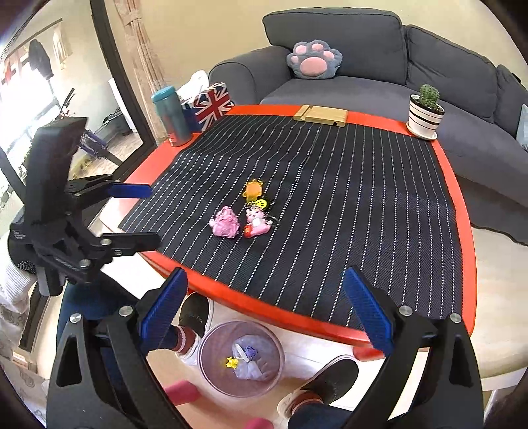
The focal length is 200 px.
To grasp the crumpled pink wrapper, what opening width is needed, in mm?
39
How long would a straight line from the translucent trash bin located at (206, 373) to the Union Jack tissue box located at (211, 104) be, in mm?
713
Camera-to-teal tumbler range, in mm?
429
Which of the two, the pink toy keychain or the wooden block, is further from the camera?
wooden block
Does the yellow smiley or the crumpled pink wrapper sit farther from the camera?
yellow smiley
The Union Jack tissue box — depth, in mm?
506
